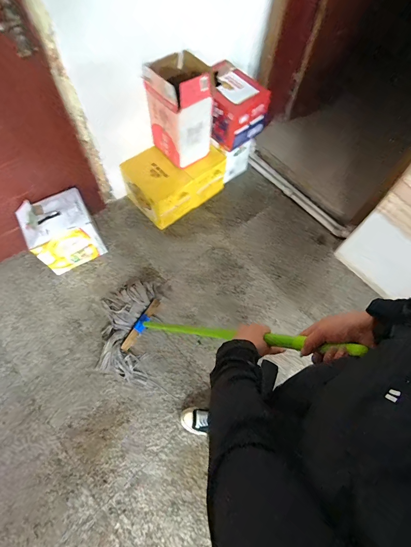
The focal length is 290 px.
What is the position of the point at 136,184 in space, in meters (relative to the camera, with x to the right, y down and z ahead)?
(-0.357, -0.462, 1.524)

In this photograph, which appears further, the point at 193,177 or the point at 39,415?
the point at 193,177

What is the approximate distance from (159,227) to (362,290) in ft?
3.868

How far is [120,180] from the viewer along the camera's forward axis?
5.379 feet

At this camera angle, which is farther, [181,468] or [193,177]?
[193,177]

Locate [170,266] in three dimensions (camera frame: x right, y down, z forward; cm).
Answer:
(-19.1, -4.1, 160.0)

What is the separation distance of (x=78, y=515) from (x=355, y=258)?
5.552 feet

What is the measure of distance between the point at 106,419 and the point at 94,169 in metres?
1.224

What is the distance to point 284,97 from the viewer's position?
2.023m

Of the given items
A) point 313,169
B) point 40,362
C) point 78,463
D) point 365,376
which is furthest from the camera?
point 313,169

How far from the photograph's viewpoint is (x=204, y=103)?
54.44 inches

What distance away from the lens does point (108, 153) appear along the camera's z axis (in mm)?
1562

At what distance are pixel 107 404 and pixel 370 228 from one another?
1.448 meters

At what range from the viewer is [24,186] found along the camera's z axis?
1.492 m

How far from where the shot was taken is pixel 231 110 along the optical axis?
139.6cm

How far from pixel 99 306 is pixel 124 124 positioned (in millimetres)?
990

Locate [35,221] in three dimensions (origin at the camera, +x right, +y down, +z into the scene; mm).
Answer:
(-745, -231, 1286)

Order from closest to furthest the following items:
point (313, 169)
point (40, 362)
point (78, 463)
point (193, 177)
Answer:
point (78, 463)
point (40, 362)
point (193, 177)
point (313, 169)

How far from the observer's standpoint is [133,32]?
1.523 m

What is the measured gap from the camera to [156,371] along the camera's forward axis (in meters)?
1.351

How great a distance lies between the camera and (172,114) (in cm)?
132.1

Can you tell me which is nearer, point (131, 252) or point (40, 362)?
point (40, 362)

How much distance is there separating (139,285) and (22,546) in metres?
1.083
